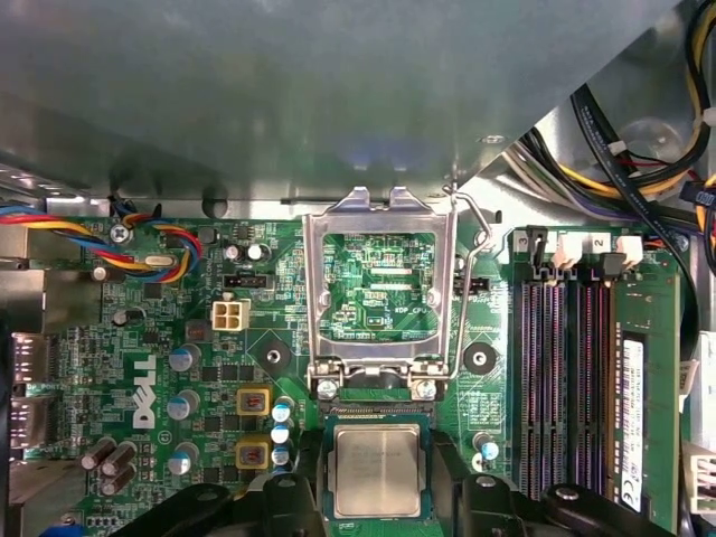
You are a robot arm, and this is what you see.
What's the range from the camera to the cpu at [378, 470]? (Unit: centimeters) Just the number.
15.3

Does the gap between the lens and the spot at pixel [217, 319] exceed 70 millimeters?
yep

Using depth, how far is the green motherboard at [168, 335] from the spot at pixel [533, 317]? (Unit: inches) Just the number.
5.2

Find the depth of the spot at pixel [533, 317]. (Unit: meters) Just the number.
0.159

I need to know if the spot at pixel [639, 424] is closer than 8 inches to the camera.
yep

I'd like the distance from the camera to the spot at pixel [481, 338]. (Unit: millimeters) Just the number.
164

